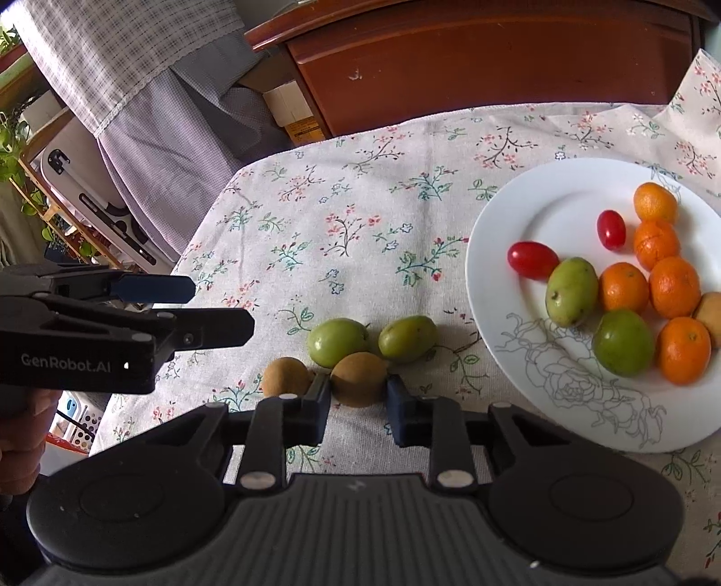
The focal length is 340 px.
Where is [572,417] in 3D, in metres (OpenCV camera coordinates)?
(0.092, 0.049, 0.116)

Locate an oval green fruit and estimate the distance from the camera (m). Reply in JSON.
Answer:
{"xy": [571, 290], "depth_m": 0.134}

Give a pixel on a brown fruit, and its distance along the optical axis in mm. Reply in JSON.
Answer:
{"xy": [358, 378], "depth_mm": 139}

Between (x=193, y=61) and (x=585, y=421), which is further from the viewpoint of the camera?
(x=193, y=61)

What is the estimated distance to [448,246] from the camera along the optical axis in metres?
0.21

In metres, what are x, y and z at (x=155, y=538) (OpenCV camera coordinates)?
(-0.032, 0.037, 0.036)

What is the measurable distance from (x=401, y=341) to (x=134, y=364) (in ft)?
0.40

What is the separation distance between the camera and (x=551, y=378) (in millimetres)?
131

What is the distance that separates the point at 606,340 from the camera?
11.8 cm

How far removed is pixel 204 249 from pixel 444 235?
0.809 feet

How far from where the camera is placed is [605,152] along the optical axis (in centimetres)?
19.8

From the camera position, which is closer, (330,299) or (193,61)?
(330,299)

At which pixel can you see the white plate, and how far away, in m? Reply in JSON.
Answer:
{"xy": [501, 250], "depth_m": 0.182}

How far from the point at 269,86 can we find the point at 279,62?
5.06 inches

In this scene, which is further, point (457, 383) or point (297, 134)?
point (297, 134)

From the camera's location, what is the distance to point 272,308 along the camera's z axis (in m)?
0.24

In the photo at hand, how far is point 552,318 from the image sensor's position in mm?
144

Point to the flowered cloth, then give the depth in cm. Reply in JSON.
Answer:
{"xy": [360, 225], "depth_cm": 25.5}

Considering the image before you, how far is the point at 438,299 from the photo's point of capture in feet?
0.64

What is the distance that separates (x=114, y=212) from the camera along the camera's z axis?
24.76 inches

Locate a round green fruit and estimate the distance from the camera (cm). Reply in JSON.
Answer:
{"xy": [622, 342], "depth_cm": 11.1}

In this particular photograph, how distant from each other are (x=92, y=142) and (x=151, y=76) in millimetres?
302
